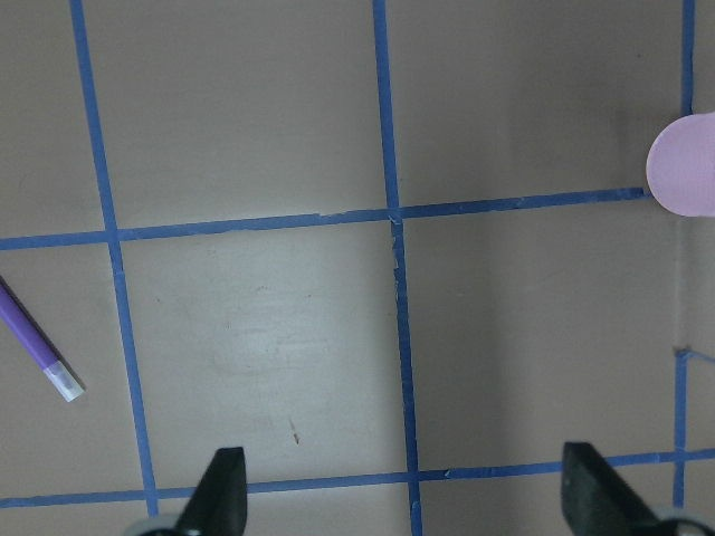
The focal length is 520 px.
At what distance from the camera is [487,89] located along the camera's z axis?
1.378 feet

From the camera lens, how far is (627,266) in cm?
44.1

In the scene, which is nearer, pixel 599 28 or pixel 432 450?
pixel 599 28

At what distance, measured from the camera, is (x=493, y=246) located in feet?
1.444

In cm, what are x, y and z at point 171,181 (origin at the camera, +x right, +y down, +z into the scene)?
(-15.8, -7.4, 43.4)

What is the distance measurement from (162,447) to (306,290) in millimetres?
198

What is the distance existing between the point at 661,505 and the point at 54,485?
1.850ft

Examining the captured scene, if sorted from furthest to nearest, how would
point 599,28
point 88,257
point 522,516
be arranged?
point 522,516
point 88,257
point 599,28

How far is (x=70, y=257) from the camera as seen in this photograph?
0.445 m

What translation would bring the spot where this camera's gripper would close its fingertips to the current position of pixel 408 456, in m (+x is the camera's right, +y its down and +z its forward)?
(0.031, 0.112, 0.311)

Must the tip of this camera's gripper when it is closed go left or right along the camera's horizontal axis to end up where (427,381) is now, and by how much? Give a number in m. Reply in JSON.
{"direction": "right", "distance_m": 0.047}

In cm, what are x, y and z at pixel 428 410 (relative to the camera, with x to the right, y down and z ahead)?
(6.1, 12.6, 46.4)

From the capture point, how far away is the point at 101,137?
429mm

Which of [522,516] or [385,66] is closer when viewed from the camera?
[385,66]

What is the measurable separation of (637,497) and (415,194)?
34.0cm

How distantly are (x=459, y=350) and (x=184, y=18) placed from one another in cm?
35.7

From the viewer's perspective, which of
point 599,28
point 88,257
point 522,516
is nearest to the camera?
point 599,28

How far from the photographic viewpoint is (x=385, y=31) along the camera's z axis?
0.414 meters

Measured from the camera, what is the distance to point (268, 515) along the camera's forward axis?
18.97 inches

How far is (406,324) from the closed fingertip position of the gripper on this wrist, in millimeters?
293

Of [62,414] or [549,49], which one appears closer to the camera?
[549,49]

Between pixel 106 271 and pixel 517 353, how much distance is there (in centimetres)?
36.4

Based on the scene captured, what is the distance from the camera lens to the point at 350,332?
1.487 feet

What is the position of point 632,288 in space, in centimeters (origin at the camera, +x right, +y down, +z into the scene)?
(23.4, 1.6, 44.4)

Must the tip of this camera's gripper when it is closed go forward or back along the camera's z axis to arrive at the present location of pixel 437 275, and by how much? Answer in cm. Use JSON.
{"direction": "forward", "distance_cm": 28.4}

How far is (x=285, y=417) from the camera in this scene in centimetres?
46.6

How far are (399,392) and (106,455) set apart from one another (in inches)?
10.79
